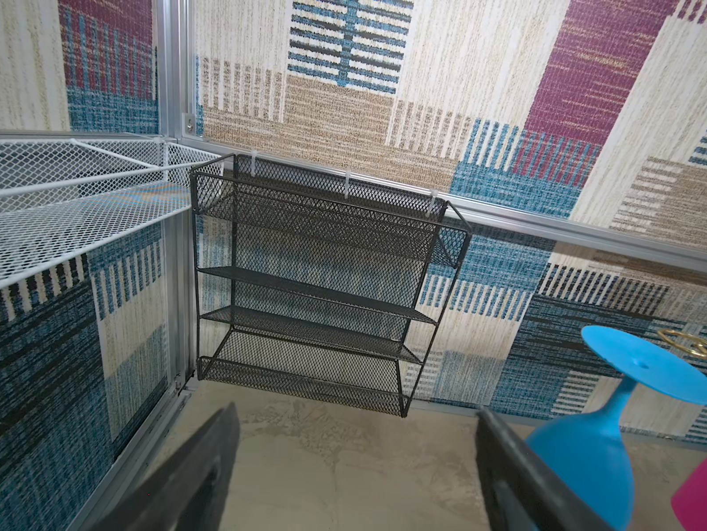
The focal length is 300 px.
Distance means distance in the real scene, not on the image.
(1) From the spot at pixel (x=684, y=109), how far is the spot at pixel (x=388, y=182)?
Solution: Looks like 0.453 m.
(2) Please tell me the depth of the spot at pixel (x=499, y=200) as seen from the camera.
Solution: I'd say 0.489 m.
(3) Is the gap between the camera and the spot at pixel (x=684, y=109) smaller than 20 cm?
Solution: no
